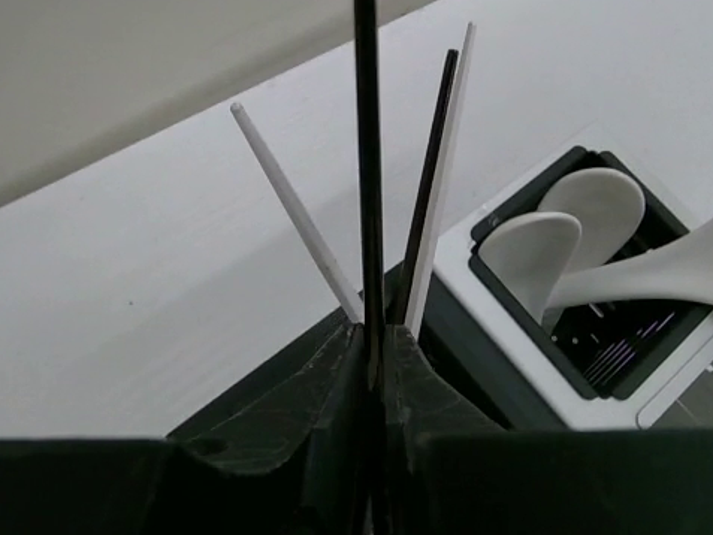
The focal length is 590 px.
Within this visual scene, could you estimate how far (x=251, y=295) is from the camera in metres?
0.342

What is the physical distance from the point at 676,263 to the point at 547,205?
5.6 centimetres

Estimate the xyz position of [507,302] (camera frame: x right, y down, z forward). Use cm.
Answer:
(5.6, 1.3, 21.4)

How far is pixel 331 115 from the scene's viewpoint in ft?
1.285

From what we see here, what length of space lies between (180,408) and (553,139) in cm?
29.7

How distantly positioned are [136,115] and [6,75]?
8.5cm

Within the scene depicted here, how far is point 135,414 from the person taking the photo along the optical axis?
1.025 ft

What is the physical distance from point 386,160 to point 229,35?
12.2cm

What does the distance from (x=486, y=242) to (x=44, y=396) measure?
24.3 cm

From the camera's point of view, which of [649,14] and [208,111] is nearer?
[208,111]

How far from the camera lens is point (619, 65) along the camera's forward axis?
43.4cm

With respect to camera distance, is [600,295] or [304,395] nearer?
[304,395]

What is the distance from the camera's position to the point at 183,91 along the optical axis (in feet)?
1.225

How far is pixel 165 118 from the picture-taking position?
0.379 m

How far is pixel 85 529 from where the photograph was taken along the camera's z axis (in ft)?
0.109

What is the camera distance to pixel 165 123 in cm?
38.0

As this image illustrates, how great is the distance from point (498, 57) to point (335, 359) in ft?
1.207

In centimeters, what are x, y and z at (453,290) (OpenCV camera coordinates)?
(3.6, 0.9, 21.5)

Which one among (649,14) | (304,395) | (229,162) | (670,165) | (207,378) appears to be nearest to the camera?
(304,395)

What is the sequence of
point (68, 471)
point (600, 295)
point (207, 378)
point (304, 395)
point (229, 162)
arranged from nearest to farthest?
point (68, 471) < point (304, 395) < point (600, 295) < point (207, 378) < point (229, 162)

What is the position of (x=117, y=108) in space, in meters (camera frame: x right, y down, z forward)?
(-0.139, -0.093, 0.350)

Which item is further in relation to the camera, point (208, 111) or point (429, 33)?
point (429, 33)

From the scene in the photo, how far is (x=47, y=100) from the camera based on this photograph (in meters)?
0.315
